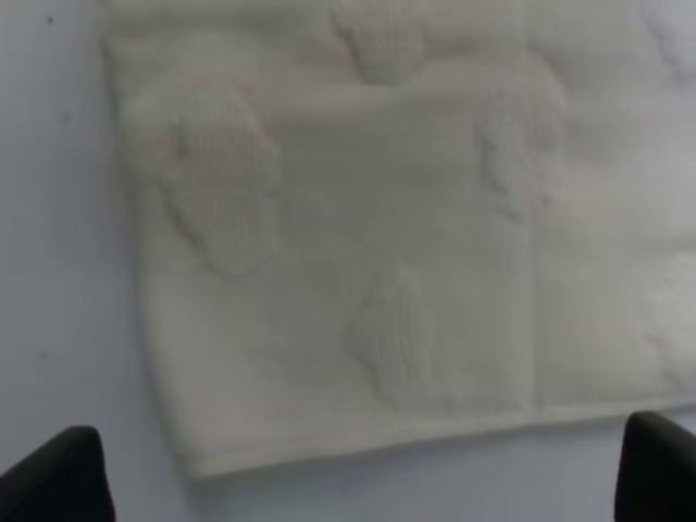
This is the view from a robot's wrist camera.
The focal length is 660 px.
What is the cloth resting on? A pale, plain surface
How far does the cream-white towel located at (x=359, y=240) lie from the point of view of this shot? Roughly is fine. 8 inches
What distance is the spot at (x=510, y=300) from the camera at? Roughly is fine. 8 inches
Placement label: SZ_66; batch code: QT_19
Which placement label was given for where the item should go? The placement label given is SZ_66.
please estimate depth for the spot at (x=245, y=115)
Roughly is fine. 7 inches
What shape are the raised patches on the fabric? Roughly oval, with uneven edges
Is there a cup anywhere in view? No, there is no cup in view.
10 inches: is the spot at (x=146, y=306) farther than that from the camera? no
